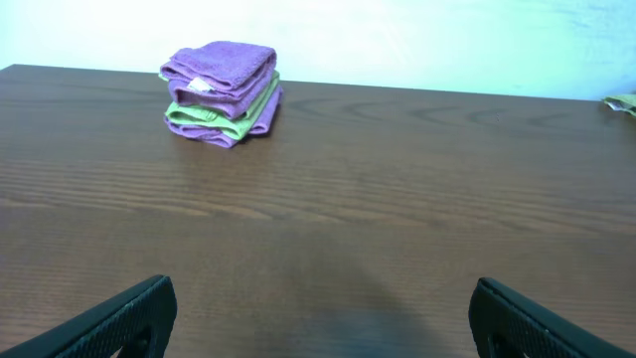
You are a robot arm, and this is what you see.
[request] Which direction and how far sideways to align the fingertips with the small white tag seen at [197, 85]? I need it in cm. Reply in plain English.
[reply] The left/right displacement of the small white tag seen at [197, 85] relative to the tool tip is 14.1cm to the left.
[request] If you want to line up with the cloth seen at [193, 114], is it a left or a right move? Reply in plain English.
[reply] Horizontally, the cloth seen at [193, 114] is offset from the gripper to the left.
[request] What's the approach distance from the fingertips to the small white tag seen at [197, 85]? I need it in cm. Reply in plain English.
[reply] Depth-wise, along the approach, the small white tag seen at [197, 85] lies in front of the fingers by 30.8cm.
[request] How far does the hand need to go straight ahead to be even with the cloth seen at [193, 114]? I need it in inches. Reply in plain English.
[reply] The fingertips would come level with the cloth seen at [193, 114] after a forward move of 12.6in.
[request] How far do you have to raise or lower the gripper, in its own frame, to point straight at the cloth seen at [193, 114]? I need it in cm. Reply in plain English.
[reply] The TCP, moving up or down in the end effector's frame to center on the cloth seen at [193, 114], needs to go 3.1cm down.
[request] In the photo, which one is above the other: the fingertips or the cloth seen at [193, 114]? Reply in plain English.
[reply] The cloth seen at [193, 114] appears above the fingertips in the photo.
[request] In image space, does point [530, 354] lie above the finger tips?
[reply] No.
